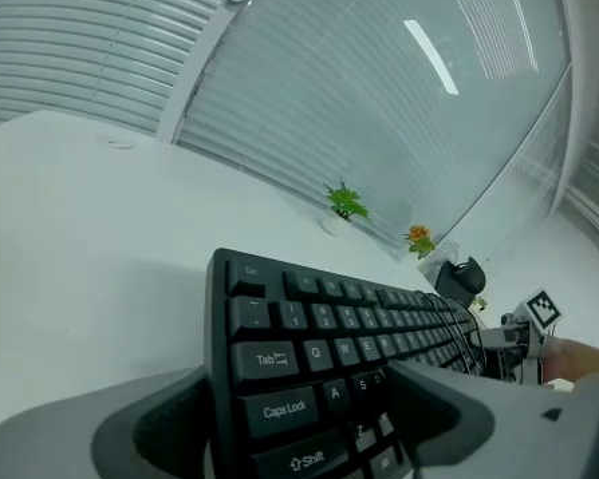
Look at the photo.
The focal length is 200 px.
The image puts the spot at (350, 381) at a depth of 8.6 centimetres.
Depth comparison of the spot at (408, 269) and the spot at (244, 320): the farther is the spot at (408, 269).
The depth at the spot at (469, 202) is 77.9 centimetres.
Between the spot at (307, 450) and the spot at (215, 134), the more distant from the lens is the spot at (215, 134).
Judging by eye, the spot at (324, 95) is 39.2 centimetres from the camera.
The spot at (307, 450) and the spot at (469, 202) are 110.0 centimetres apart.
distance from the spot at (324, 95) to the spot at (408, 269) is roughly 61.5 centimetres
